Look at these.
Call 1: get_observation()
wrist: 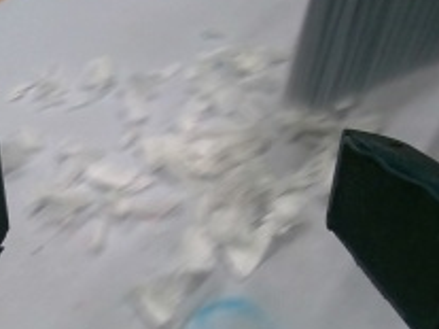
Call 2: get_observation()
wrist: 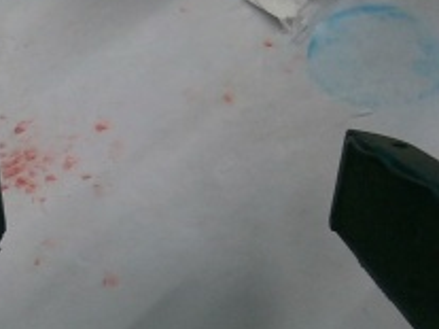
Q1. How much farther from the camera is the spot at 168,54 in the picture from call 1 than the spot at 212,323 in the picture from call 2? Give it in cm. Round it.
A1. 23 centimeters

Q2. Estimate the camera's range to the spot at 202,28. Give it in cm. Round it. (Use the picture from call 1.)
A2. ~38 centimeters

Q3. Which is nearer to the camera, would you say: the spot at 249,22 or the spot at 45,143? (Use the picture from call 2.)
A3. the spot at 45,143

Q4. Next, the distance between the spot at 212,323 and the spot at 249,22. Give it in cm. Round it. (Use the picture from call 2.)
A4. ~12 centimeters

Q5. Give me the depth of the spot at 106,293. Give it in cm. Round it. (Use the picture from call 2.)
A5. ~13 centimeters

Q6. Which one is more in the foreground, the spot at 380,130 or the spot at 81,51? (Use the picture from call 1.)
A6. the spot at 380,130

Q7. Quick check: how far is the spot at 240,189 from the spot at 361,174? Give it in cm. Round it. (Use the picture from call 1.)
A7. ~15 centimeters

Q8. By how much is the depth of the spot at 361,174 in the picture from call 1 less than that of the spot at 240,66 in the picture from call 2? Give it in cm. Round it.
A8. 7 centimeters

